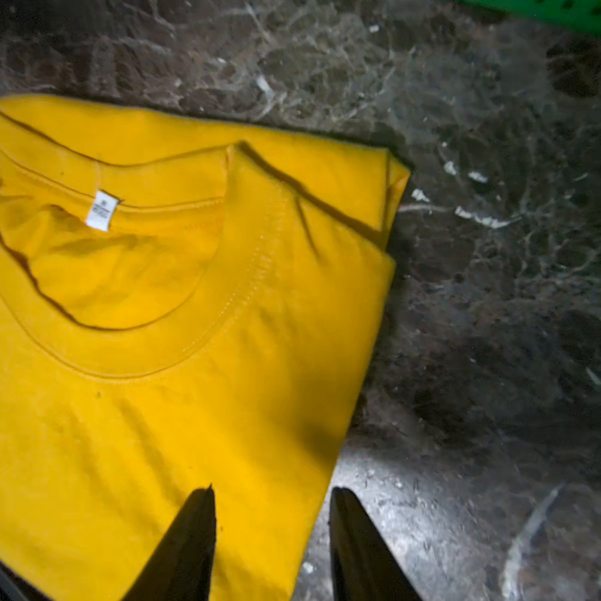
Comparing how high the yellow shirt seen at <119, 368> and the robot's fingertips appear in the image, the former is higher.
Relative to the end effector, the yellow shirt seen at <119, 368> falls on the left.
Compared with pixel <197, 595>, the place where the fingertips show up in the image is higher.
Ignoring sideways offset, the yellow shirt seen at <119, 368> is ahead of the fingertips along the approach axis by 6cm.
